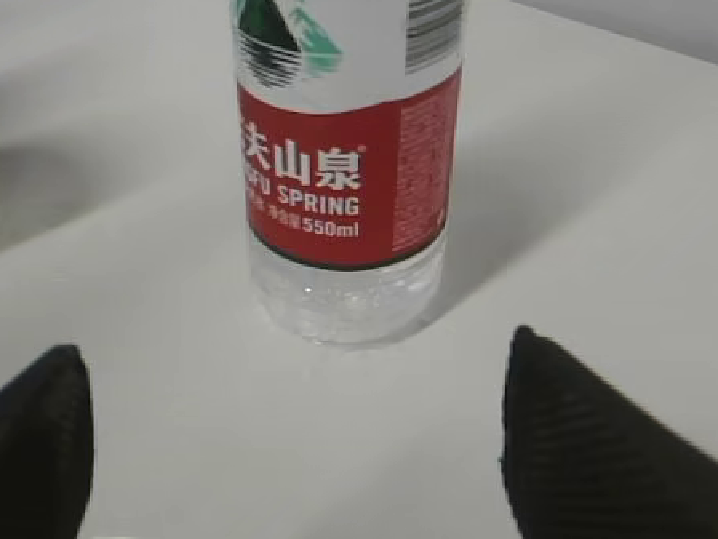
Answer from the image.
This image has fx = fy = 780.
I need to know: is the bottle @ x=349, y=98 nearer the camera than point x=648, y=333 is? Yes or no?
yes
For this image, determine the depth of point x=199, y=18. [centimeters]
46.0
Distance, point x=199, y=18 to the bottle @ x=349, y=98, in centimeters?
30.3
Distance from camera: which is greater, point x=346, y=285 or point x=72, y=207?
point x=72, y=207
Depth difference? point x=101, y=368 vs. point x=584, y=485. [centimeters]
14.4
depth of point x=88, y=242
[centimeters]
29.0
